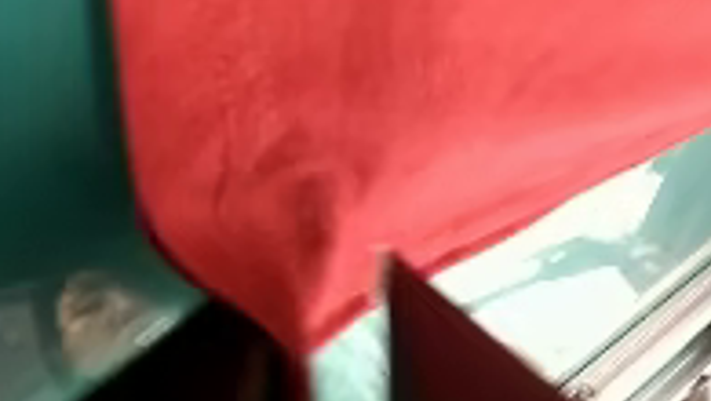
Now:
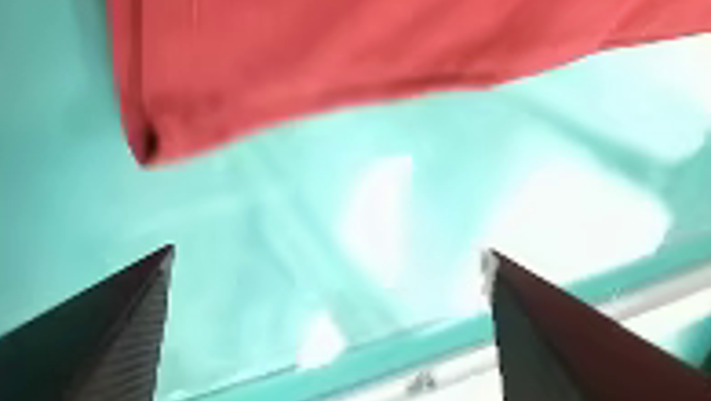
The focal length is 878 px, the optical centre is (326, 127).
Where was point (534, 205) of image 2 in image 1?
[616, 297]
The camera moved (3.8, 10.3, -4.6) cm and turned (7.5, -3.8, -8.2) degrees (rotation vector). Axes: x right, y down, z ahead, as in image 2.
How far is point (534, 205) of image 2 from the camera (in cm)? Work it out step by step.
In image 1: (616, 297)
Lens distortion: small
With the camera's turn undone = (616, 297) rotated by (-7.5, 3.8, 8.2) degrees = (657, 473)
Shift in y = 473 − 205 = 268 px
Pixels from centre = 473 − 127 = 346 px
Depth = (focal length × move down − pixels from centre × move ahead) ÷ shift = (878 × 10.3 − 346 × (-4.6)) ÷ 268 = (9043.4 − (-1591.6)) ÷ 268 = 10635 ÷ 268 = 39.7 cm
